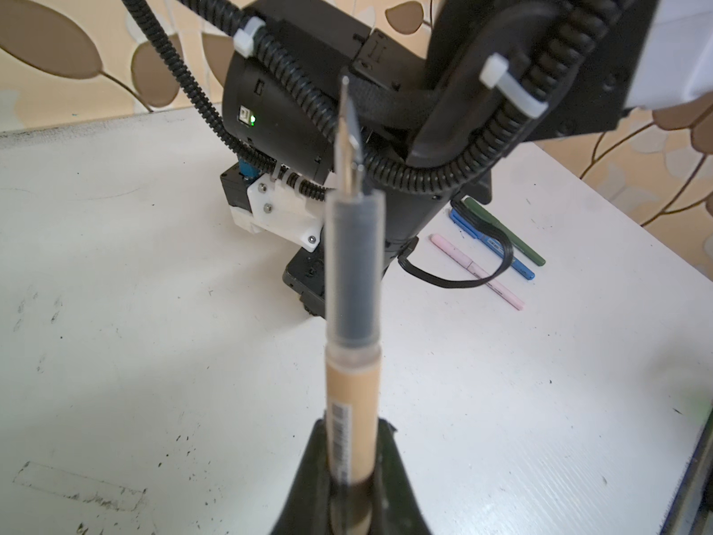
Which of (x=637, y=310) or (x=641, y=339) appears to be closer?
(x=641, y=339)

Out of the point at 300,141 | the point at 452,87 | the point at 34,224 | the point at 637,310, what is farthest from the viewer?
the point at 637,310

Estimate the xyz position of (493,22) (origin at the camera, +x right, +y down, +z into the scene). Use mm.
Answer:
(44, -73, 95)

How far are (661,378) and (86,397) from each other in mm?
591

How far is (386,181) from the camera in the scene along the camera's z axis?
133mm

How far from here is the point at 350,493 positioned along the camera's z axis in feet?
0.229

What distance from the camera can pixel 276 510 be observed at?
22.1 cm

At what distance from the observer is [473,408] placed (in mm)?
293

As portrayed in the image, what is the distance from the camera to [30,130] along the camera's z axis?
0.382 meters

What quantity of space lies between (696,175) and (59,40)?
94.9 cm

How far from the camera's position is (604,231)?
19.56 inches

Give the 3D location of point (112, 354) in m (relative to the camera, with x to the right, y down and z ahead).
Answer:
(-0.211, 0.070, 0.255)

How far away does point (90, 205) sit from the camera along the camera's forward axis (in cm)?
33.1

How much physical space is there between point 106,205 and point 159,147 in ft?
0.359

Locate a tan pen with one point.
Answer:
[353,389]

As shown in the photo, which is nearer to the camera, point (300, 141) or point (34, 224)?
point (300, 141)

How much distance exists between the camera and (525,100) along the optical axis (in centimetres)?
9.8

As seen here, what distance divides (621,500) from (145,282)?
19.24 inches
